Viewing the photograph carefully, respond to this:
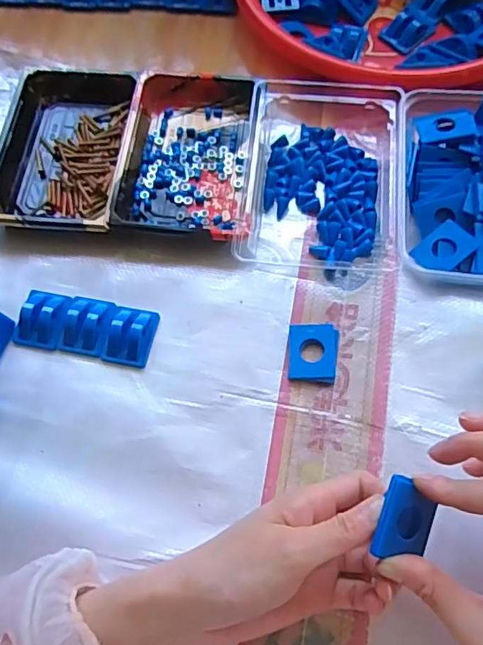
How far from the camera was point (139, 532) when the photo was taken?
0.332 m

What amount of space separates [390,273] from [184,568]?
0.255 metres

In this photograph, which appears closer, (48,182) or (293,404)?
(293,404)

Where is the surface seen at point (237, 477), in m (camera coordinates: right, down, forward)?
(-0.002, 0.103, 0.347)

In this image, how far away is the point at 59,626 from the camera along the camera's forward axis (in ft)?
0.813

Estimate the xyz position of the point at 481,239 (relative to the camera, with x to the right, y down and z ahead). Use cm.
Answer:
(17.7, -6.1, 39.4)

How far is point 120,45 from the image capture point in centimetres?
53.5

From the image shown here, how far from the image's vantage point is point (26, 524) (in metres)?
0.334

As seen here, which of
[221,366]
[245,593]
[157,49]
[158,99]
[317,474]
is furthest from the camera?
[157,49]

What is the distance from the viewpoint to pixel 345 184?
1.427 feet

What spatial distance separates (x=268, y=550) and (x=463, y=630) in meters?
0.101

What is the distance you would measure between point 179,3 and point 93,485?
0.466m

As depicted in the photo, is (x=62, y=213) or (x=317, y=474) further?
(x=62, y=213)

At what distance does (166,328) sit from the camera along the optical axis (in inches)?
15.66

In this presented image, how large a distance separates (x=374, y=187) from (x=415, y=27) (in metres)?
0.174

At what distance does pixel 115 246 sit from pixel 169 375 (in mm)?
118

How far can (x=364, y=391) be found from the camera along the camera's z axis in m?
0.365

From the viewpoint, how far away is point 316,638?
30.4 centimetres

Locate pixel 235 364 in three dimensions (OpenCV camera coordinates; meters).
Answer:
(-0.005, 0.030, 0.382)

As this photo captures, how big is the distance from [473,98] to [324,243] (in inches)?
6.48

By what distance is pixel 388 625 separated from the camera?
301 mm

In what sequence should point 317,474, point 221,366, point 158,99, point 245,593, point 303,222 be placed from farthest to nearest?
point 158,99 > point 303,222 > point 221,366 > point 317,474 > point 245,593

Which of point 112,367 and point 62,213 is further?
point 62,213
